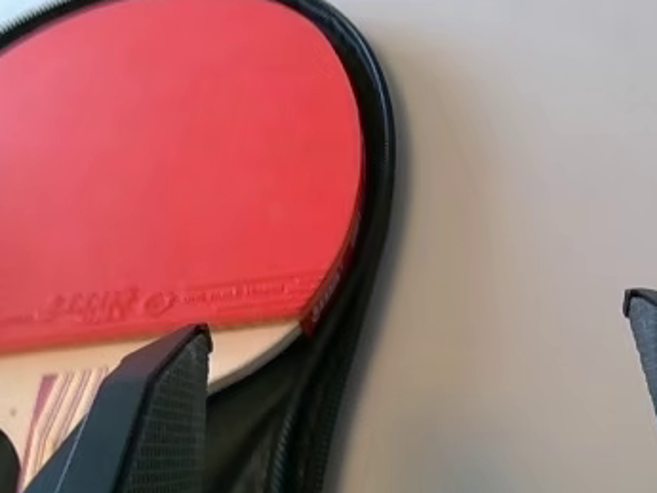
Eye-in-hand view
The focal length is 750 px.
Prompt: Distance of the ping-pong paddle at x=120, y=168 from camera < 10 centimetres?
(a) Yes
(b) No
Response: b

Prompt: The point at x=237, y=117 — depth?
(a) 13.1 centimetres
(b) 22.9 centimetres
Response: b

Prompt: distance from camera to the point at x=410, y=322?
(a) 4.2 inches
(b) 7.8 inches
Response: b

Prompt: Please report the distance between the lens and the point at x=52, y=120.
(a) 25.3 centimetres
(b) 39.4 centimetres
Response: a

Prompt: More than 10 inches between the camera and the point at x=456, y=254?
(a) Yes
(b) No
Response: b

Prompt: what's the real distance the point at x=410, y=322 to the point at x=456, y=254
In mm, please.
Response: 23 millimetres

